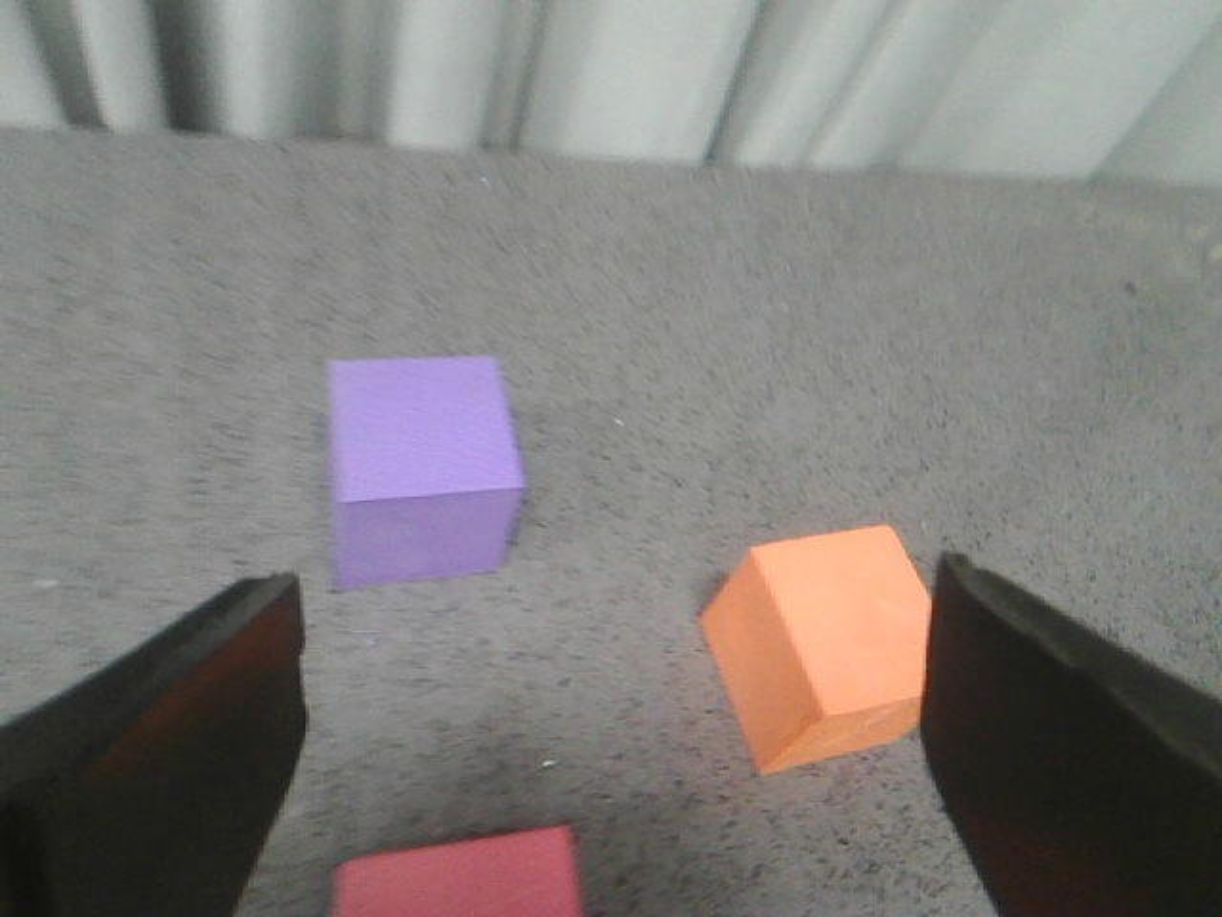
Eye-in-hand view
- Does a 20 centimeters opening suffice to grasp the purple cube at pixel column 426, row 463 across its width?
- Yes.
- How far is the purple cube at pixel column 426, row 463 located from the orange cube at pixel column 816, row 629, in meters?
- Somewhere around 0.142 meters.
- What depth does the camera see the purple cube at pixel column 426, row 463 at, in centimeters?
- About 32.0 centimeters from the camera.
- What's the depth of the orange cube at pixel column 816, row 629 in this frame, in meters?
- 0.312 meters from the camera.
